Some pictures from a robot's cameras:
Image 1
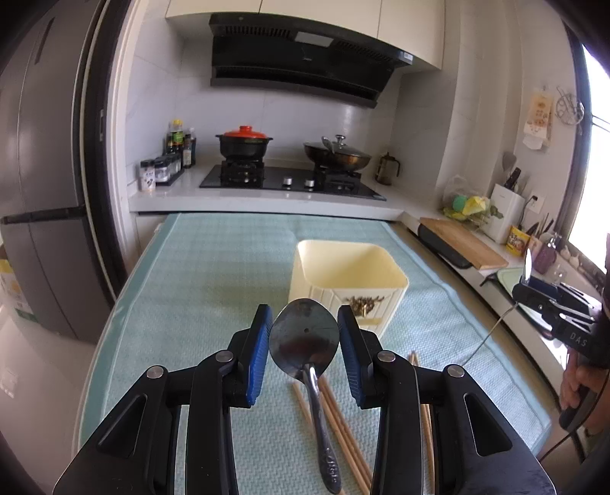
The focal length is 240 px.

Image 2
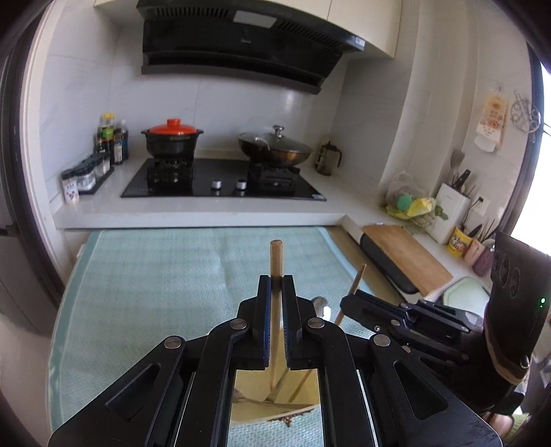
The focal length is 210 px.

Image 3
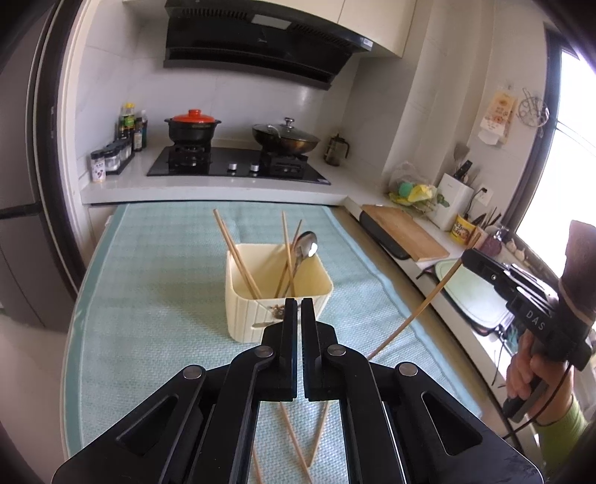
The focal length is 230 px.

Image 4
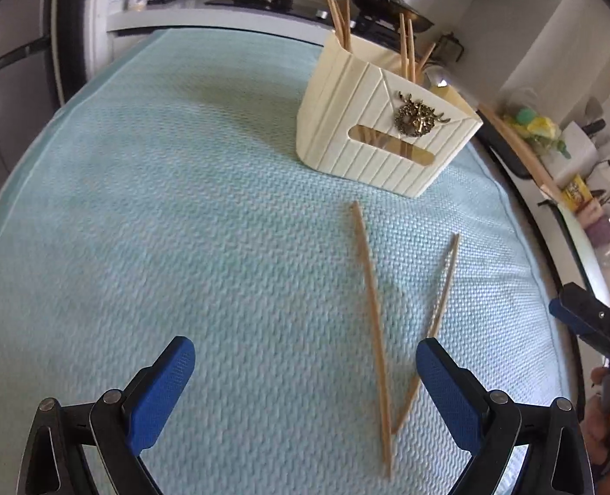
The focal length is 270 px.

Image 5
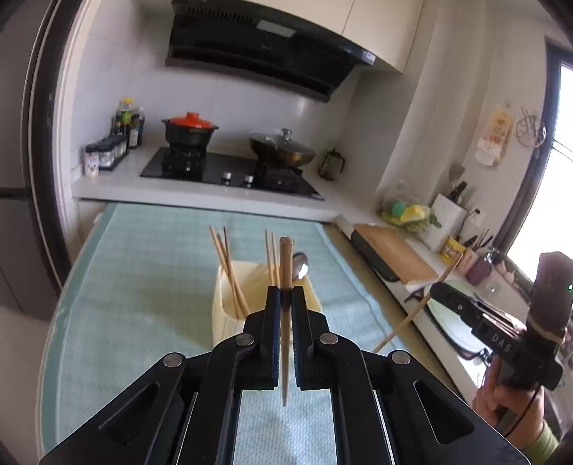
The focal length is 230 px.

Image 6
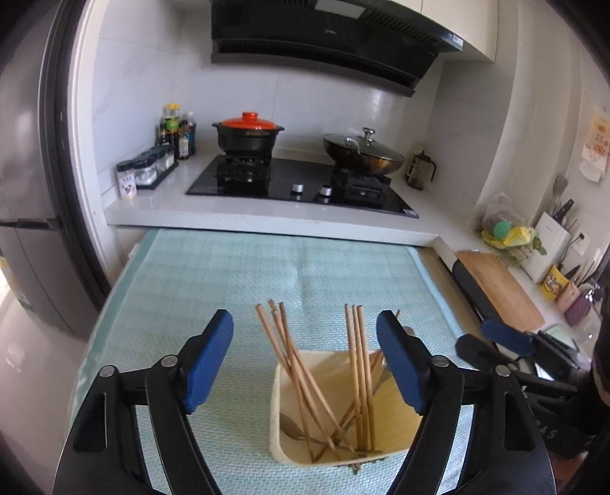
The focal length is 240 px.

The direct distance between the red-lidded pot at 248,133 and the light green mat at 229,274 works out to 458mm.
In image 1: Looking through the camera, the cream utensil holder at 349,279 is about 435mm away.
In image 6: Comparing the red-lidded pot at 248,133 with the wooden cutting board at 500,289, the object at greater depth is the red-lidded pot.
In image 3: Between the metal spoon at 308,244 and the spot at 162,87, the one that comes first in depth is the metal spoon at 308,244.
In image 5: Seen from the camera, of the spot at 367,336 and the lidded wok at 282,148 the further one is the lidded wok at 282,148.
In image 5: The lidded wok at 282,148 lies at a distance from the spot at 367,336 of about 763mm.
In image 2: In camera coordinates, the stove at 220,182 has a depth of 705mm.
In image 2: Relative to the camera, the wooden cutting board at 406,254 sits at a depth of 571mm.
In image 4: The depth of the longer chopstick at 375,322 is 194mm.
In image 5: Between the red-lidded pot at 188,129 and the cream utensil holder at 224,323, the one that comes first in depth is the cream utensil holder.
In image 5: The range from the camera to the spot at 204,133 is 848mm.
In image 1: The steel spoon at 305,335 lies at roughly 101mm from the camera.
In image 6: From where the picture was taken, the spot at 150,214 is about 535mm away.
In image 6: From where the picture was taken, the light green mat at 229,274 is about 486mm away.
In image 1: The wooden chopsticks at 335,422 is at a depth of 244mm.
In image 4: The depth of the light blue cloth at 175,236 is 185mm.
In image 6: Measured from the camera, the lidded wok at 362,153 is 678mm away.
